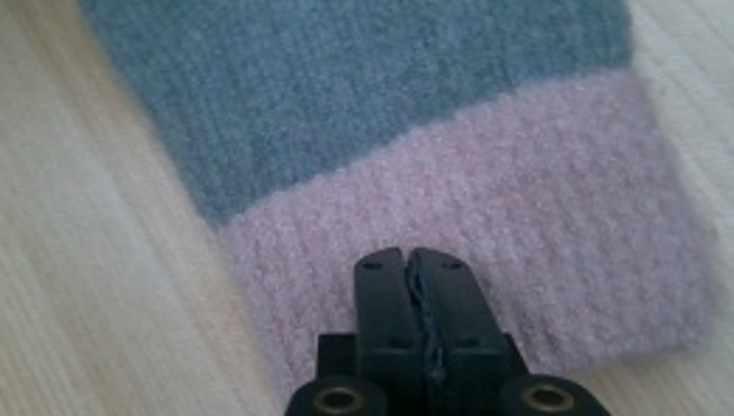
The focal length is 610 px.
The spot at 606,304 closer than 8 inches to the lens? Reply YES or NO.
YES

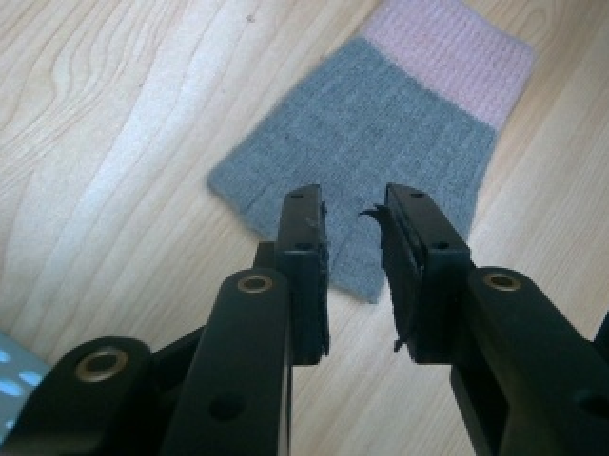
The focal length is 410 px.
The spot at 337,360 closer than 3.6 inches to the lens? Reply YES or NO.
NO

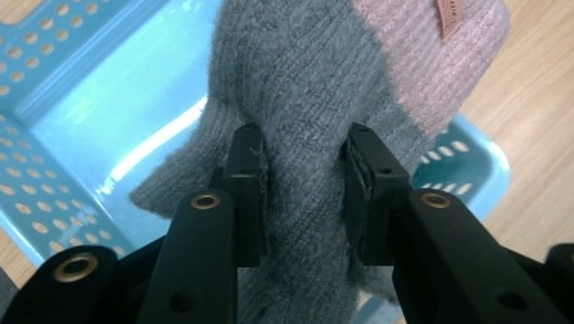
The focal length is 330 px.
The spot at 311,156 closer than 6.4 inches to the lens? Reply YES or NO.
YES

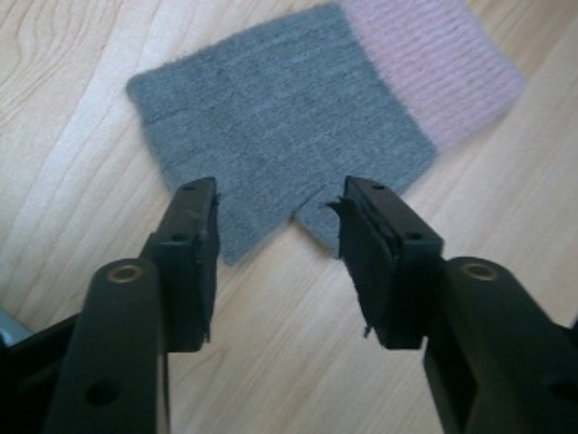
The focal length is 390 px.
The spot at 257,28 closer than 4 inches to the lens? Reply YES or NO.
NO

